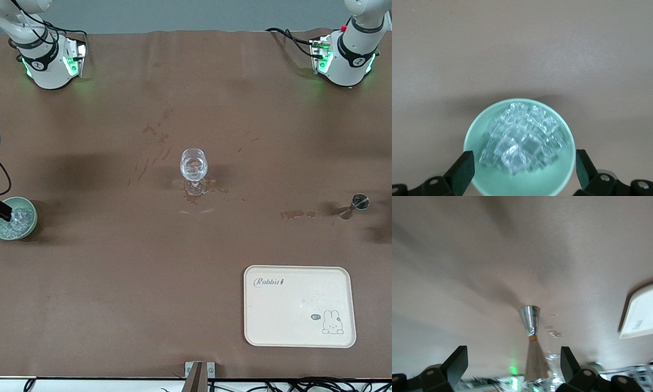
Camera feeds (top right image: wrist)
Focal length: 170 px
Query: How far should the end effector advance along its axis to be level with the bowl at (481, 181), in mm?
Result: The bowl at (481, 181): 46 mm.
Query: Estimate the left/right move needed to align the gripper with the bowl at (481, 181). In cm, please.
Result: About 5.7 cm to the left.
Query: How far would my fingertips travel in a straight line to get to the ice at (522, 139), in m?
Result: 0.066 m away.
